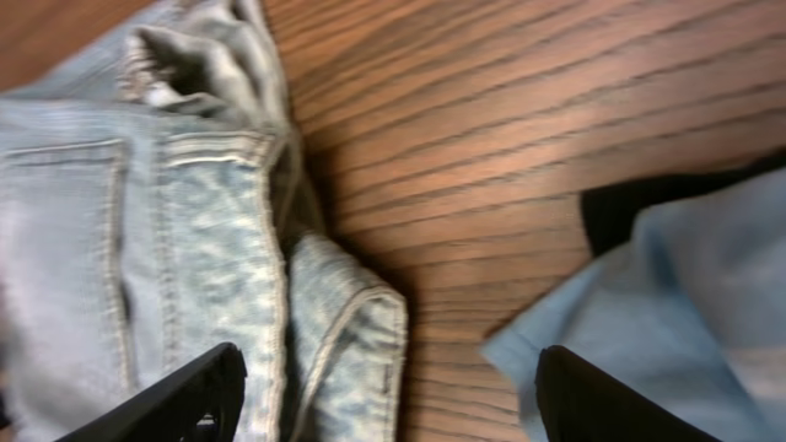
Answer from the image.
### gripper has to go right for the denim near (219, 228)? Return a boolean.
False

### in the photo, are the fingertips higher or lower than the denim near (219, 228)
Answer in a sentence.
The fingertips are lower in the photo.

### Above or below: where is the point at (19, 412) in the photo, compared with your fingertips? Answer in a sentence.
In the photo, the point at (19, 412) is below the fingertips.

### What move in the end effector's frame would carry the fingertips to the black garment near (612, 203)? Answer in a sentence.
Move the gripper 2.8 in to the right, 0.9 in up and 1.8 in forward.

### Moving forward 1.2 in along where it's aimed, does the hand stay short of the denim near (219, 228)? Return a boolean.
True

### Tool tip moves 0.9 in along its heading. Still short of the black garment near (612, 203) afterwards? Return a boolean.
True

